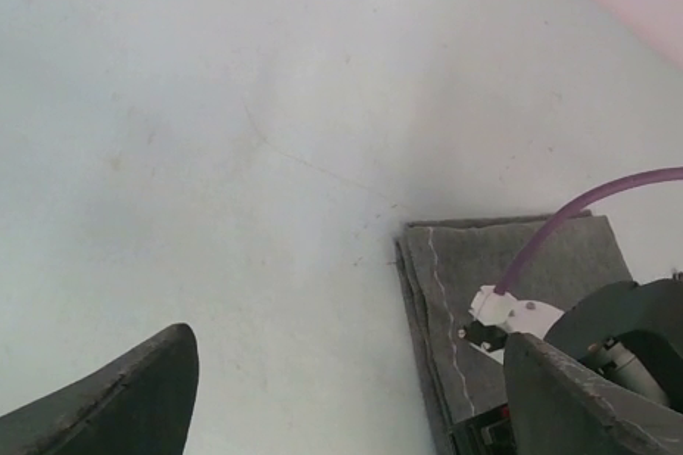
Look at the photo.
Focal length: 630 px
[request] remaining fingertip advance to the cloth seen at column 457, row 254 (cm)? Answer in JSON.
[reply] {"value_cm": 25.3}
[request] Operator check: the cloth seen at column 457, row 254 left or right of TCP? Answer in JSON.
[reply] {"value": "right"}
